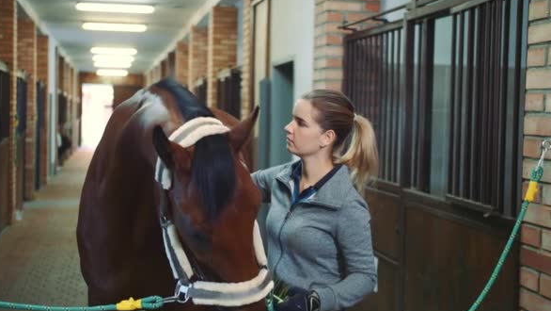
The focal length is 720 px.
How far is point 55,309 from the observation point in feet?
6.40

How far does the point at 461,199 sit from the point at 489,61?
60cm

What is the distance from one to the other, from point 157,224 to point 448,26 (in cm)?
341

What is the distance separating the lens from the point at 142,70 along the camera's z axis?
25.6 m

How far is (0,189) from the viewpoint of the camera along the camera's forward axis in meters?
7.63

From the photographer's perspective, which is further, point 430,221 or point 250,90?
point 250,90

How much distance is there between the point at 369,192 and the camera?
171 inches

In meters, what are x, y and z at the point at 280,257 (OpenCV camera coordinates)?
(0.02, 0.31, 2.21)

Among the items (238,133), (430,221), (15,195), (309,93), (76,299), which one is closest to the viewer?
(238,133)

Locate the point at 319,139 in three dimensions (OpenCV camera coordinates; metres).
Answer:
(0.13, -0.05, 2.19)

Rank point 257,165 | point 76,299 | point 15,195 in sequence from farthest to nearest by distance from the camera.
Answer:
point 15,195 > point 257,165 > point 76,299

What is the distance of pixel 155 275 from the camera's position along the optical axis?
2.40 meters

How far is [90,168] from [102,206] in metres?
0.28

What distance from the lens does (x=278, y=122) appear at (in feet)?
21.0

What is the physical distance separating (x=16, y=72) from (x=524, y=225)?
23.7 feet

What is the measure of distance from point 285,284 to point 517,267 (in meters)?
1.00

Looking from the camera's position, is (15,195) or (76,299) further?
(15,195)

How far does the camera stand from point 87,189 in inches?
103

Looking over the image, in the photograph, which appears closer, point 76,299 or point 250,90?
point 76,299

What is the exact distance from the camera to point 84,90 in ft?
118

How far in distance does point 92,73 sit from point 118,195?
88.7ft

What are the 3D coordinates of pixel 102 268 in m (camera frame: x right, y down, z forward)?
(-0.59, 0.38, 2.45)

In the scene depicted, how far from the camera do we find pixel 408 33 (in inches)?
149
